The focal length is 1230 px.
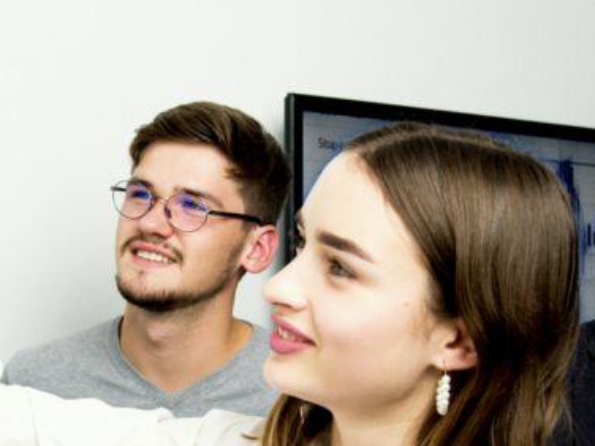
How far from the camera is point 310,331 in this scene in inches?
45.4

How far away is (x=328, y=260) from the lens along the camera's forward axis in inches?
46.2

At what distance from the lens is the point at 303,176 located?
222cm

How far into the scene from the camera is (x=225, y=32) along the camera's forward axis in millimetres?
2200

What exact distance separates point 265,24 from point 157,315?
72cm

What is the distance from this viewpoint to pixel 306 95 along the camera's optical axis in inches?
88.8

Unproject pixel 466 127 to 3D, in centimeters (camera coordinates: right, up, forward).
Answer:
(34, 19, 256)

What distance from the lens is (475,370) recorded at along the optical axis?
1215mm

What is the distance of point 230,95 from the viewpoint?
2200mm

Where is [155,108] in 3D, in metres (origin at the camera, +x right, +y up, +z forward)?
(-0.24, 0.19, 2.10)

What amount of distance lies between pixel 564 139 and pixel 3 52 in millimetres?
1381

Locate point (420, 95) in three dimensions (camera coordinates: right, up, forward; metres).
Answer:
(0.25, 0.26, 2.53)

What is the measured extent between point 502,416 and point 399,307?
163mm

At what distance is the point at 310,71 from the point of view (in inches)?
91.7

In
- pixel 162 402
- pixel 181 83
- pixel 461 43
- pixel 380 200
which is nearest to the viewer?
pixel 380 200

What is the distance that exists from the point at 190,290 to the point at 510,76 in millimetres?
1233

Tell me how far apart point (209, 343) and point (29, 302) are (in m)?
0.33

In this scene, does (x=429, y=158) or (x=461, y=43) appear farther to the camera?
(x=461, y=43)

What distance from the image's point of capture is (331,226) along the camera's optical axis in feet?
3.82

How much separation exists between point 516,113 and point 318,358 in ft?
5.60

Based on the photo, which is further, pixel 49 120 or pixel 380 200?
pixel 49 120

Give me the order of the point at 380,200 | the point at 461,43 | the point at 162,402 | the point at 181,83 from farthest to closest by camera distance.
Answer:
the point at 461,43, the point at 181,83, the point at 162,402, the point at 380,200

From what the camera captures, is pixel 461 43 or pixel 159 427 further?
pixel 461 43
